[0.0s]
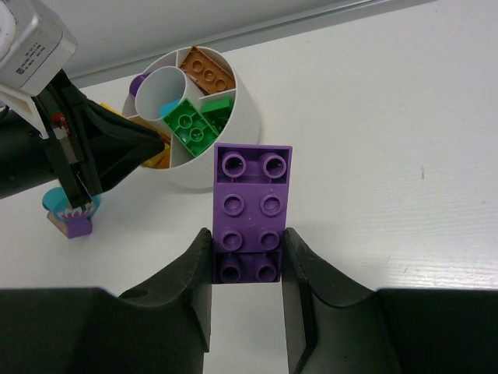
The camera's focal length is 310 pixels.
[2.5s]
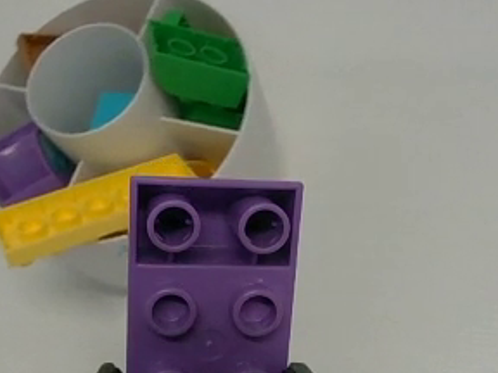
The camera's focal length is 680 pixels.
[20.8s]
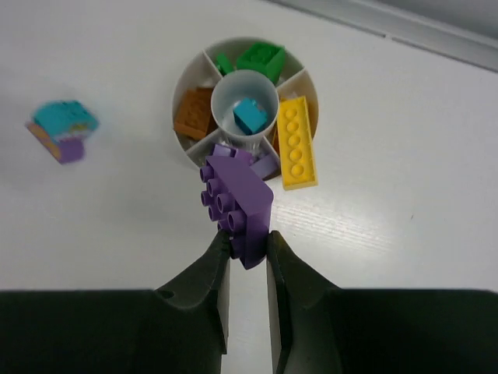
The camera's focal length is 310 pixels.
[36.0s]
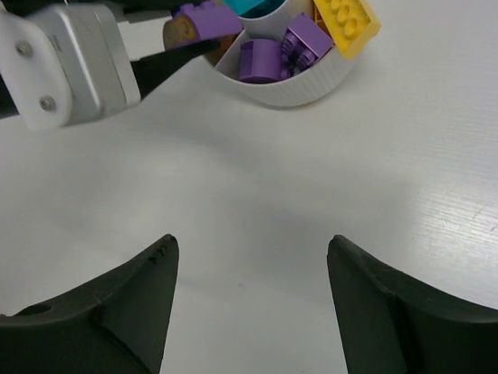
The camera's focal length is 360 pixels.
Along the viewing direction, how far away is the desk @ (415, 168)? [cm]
32.9cm
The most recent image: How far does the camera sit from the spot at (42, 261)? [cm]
50.9cm
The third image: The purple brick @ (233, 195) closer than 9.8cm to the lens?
No
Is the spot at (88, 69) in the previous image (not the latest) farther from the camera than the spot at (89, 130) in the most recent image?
No
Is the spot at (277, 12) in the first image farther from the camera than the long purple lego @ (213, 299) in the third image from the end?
Yes
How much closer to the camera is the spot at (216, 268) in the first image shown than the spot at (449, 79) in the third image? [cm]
26.6cm
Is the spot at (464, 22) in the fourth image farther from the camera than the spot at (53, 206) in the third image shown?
No
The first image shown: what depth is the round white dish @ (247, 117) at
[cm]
32.9cm
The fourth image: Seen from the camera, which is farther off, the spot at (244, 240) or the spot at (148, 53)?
The spot at (148, 53)
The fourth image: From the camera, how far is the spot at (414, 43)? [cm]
33.7cm
